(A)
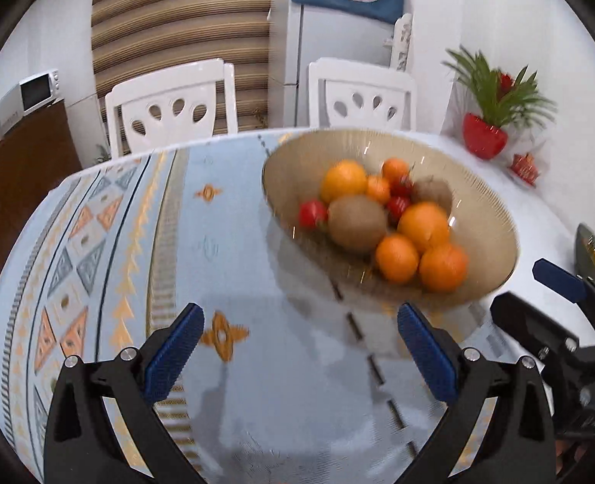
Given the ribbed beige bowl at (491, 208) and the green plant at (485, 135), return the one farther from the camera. The green plant
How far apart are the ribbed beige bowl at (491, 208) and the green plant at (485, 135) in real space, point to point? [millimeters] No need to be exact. 463 millimetres
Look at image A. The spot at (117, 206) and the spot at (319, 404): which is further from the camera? The spot at (117, 206)
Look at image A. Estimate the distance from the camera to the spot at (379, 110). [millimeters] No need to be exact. 597 millimetres
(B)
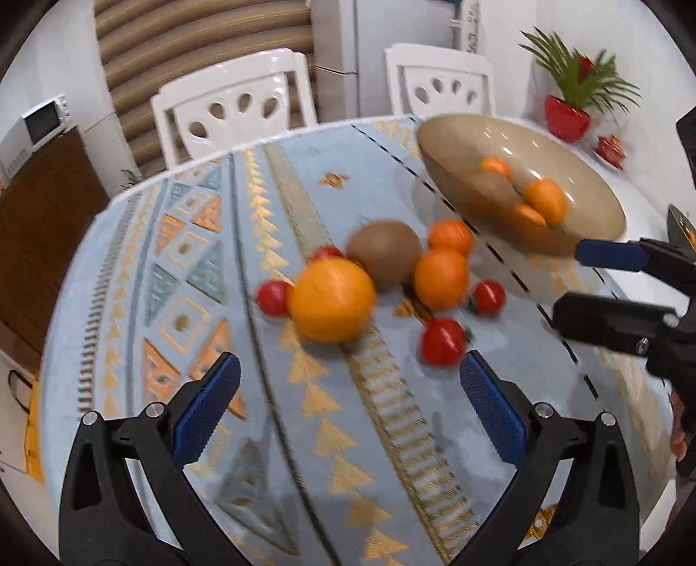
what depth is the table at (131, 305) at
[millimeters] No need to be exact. 215 millimetres
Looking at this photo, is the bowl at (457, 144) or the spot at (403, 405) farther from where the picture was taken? The bowl at (457, 144)
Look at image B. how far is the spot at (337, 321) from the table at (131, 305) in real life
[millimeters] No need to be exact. 229 millimetres
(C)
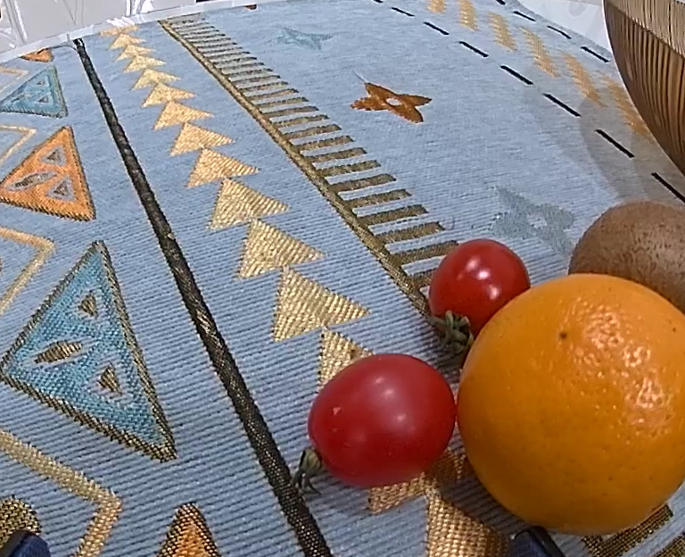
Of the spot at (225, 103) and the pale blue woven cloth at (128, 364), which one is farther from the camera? The spot at (225, 103)
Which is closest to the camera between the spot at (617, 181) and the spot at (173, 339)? The spot at (173, 339)
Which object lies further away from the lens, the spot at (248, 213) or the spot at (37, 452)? The spot at (248, 213)
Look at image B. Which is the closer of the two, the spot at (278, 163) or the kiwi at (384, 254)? The kiwi at (384, 254)
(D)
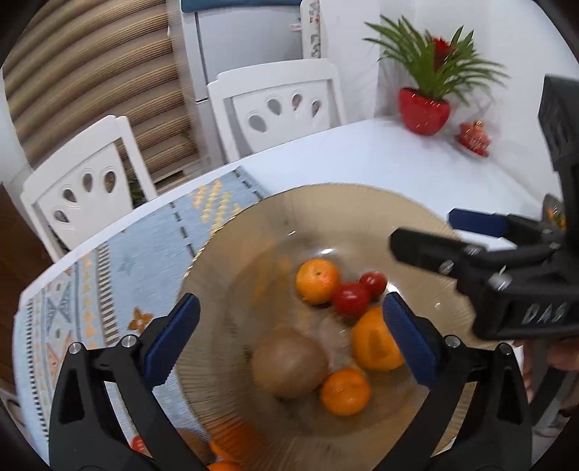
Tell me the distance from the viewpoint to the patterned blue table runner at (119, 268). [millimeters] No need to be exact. 262 millimetres
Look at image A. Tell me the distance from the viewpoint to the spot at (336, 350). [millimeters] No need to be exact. 167 millimetres
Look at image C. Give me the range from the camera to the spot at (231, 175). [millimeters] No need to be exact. 205 millimetres
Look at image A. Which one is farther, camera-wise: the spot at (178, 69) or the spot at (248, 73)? The spot at (248, 73)
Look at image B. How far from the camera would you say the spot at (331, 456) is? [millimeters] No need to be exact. 140 millimetres
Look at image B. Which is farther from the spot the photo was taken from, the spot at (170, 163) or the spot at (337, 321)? The spot at (170, 163)
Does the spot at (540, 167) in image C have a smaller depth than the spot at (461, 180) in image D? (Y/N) Y
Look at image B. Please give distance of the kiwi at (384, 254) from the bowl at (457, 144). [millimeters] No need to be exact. 247 millimetres
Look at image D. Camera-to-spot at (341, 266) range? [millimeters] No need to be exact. 250 millimetres
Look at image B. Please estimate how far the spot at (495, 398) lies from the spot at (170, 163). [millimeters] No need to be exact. 695 millimetres
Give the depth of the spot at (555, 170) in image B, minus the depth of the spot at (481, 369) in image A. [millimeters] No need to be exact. 229 millimetres
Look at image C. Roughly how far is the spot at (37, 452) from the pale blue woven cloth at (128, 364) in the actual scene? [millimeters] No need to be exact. 34 millimetres
